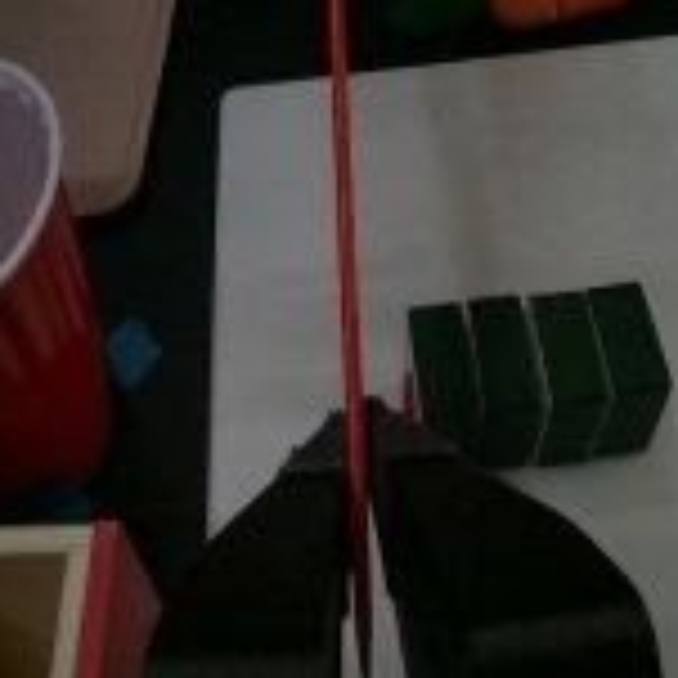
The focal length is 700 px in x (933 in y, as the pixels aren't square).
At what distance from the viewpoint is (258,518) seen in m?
0.096

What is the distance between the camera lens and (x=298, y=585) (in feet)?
0.267

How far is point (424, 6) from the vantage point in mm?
433

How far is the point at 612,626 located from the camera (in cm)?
7.3

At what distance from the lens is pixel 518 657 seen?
0.235 ft

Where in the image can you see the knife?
(339, 65)

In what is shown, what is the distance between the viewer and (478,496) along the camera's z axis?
9.7cm

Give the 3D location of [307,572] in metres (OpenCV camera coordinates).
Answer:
(-0.004, 0.021, 0.084)

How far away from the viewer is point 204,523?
11.55 inches

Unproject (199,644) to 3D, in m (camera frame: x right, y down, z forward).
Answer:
(-0.015, 0.024, 0.073)

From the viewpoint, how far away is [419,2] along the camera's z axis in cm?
43.3

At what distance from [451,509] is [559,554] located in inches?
0.64
